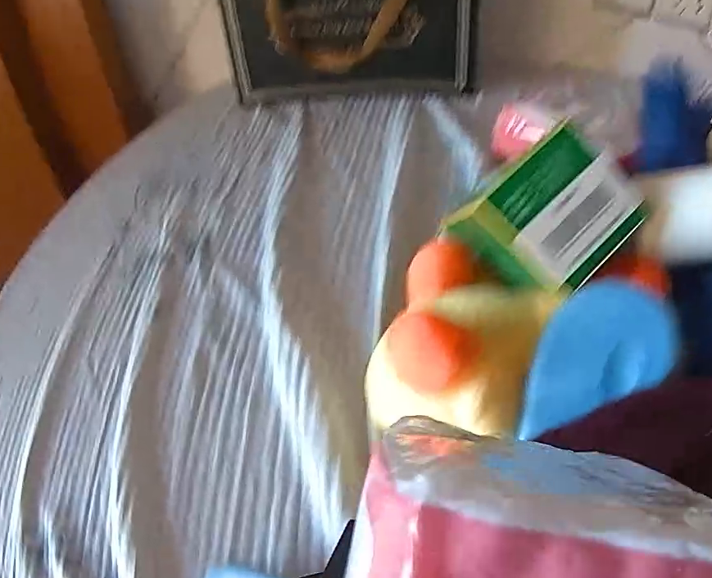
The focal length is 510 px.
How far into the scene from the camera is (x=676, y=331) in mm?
164

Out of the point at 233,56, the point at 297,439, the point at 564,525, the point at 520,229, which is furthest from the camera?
the point at 233,56

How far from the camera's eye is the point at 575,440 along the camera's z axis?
142mm

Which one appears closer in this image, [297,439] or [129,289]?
[297,439]

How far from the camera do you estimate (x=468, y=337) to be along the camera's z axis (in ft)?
0.612

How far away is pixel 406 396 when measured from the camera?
0.225m

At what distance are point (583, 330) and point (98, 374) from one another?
1.064 ft

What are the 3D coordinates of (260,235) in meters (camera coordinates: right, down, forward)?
(-0.077, -0.045, 0.404)

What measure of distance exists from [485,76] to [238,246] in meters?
0.377

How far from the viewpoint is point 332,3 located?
47.7 centimetres

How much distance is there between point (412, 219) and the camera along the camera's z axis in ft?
1.261

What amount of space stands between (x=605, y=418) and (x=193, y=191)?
432 mm

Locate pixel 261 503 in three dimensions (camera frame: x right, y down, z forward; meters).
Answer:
(-0.055, 0.111, 0.250)

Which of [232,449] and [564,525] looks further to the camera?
[232,449]

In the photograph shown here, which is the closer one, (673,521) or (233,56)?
(673,521)

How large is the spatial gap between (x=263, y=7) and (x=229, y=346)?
381 millimetres

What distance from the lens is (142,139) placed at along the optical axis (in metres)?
0.594

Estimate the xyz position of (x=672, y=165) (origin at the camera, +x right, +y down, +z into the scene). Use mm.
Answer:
(172, -80, 242)

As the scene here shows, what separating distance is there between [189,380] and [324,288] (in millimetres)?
109

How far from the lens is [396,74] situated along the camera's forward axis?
527 millimetres

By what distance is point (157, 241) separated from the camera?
16.88 inches

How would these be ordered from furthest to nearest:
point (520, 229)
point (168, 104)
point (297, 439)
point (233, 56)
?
point (168, 104), point (233, 56), point (297, 439), point (520, 229)

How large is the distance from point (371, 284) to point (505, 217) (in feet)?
0.549
